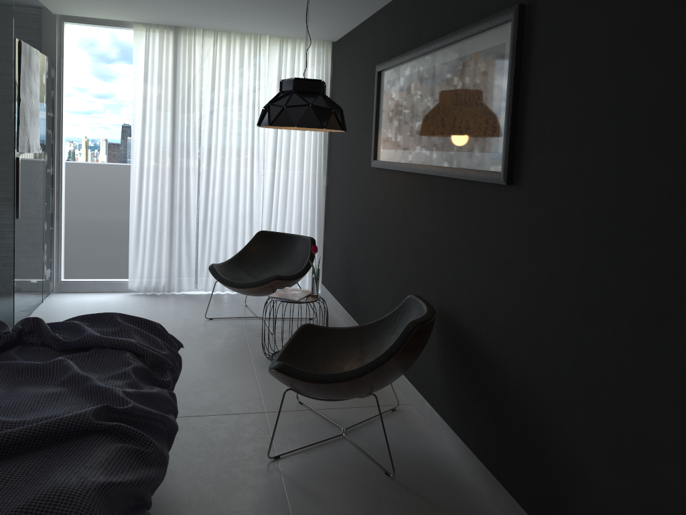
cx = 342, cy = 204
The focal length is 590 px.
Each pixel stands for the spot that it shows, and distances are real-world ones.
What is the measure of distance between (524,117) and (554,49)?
290 millimetres

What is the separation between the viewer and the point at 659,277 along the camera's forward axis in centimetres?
165

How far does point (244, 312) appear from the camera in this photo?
515 centimetres

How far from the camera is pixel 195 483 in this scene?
251cm

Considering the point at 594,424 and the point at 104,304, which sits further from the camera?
the point at 104,304

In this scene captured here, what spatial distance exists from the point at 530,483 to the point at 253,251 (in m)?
3.43

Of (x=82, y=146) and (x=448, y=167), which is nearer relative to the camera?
(x=448, y=167)

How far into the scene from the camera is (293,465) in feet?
8.85

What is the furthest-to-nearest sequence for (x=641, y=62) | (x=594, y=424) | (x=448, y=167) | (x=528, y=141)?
(x=448, y=167) > (x=528, y=141) > (x=594, y=424) > (x=641, y=62)

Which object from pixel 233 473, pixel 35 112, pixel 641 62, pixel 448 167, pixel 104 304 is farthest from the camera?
pixel 104 304

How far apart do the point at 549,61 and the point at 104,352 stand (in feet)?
6.80

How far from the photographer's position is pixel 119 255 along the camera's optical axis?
561cm

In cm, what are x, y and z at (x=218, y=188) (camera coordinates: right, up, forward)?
(-120, 15, 568)

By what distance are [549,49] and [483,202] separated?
750 millimetres

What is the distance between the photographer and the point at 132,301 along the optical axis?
5.30m

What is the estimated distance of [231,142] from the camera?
562cm

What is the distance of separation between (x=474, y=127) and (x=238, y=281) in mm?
2816

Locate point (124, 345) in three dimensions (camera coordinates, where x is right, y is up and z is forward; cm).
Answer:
(-88, -57, 239)

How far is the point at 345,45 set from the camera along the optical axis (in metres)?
5.31

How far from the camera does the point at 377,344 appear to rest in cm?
321

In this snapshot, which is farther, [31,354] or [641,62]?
[31,354]

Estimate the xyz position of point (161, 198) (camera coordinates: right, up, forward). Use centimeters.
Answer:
(-169, 6, 553)

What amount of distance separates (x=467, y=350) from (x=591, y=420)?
0.89 metres
